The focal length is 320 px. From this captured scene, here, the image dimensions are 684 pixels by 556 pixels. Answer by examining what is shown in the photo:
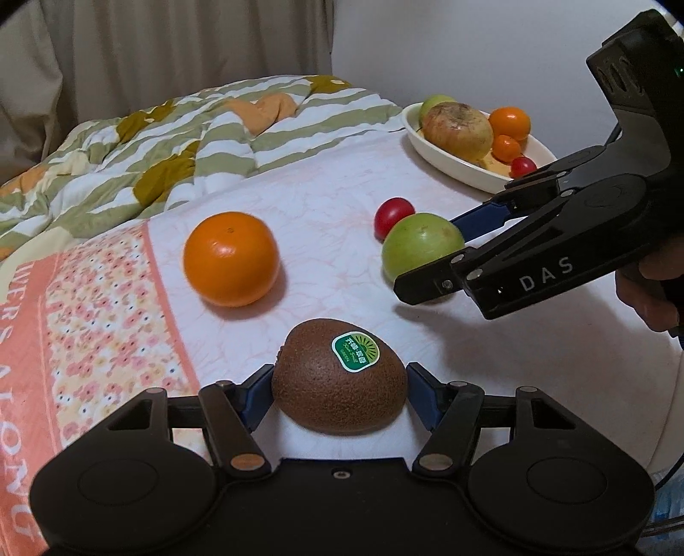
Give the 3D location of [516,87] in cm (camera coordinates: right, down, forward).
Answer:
(47.8, -58.3, 64.4)

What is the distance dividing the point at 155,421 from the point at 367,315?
140 mm

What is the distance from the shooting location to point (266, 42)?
103.8 cm

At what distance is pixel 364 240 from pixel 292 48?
4.630 ft

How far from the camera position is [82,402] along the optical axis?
14.2 centimetres

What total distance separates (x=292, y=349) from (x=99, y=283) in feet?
0.587

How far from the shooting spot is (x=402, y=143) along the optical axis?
33.5 cm

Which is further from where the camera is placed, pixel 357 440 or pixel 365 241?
pixel 365 241

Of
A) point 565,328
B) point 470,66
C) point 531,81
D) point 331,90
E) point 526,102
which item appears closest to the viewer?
point 565,328

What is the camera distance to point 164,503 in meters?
0.043

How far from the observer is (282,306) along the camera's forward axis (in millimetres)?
194

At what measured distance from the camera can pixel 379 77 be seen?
100.3 cm

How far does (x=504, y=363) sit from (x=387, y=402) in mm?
96

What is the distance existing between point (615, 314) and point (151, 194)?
29.05 inches

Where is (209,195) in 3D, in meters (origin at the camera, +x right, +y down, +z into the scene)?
(-0.122, -0.094, 0.265)

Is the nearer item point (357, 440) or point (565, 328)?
point (357, 440)

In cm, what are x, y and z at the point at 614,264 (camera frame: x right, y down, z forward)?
(9.4, -1.2, 8.1)

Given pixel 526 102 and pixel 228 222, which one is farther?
pixel 526 102

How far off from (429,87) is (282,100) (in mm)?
490

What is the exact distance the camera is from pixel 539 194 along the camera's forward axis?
16.2cm

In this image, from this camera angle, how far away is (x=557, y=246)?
0.089m

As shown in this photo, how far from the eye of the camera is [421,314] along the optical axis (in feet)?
0.646

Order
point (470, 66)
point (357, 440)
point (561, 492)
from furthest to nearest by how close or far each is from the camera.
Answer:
1. point (470, 66)
2. point (357, 440)
3. point (561, 492)
